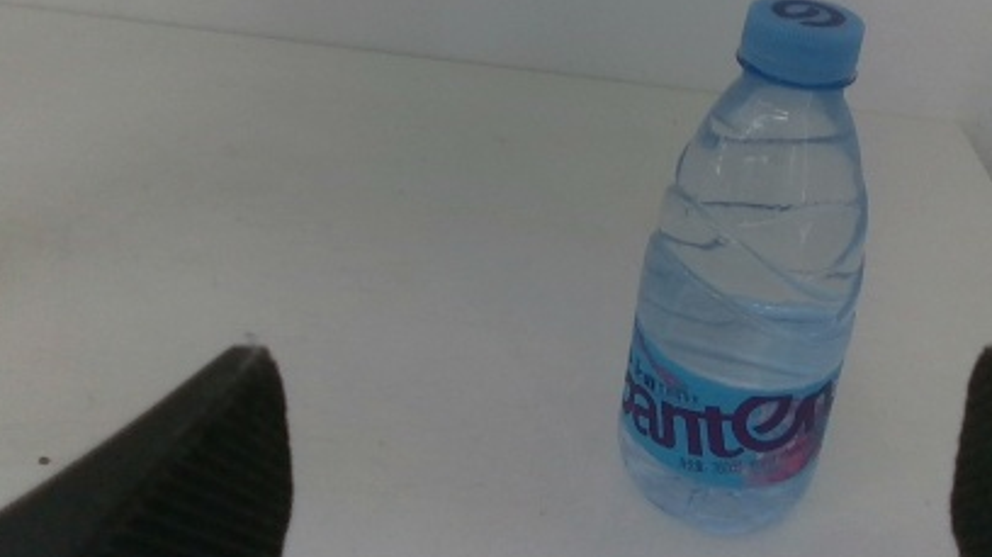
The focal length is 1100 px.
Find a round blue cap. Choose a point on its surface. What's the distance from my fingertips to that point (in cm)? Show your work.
Where the fingertips would meet: at (628, 426), depth ≈ 11.9 cm
Round blue cap: at (801, 40), depth ≈ 28.1 cm
Forward = object depth − fingertip depth = 28.1 − 11.9 = 16.2 cm
Right of the fingertips ≈ 5.3 cm
Down from the fingertips ≈ -5.5 cm
Straight-line distance = √(forward² + right² + down²) = √(16.2² + 5.3² + (-5.5)²) = 17.9 cm
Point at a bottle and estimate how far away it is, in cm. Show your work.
Location: (752, 266)
Opposite edges: (650, 243), (860, 285)
Apparent size = √((860 − 650)² + (285 − 243)²) = 214 px
Real size ≈ 6.1 cm
Depth = focal length × real size ÷ apparent size = 1100 × 6.1 ÷ 214 = 31.4 cm
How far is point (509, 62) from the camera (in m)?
0.663
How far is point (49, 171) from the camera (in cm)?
49.6
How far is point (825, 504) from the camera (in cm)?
36.7
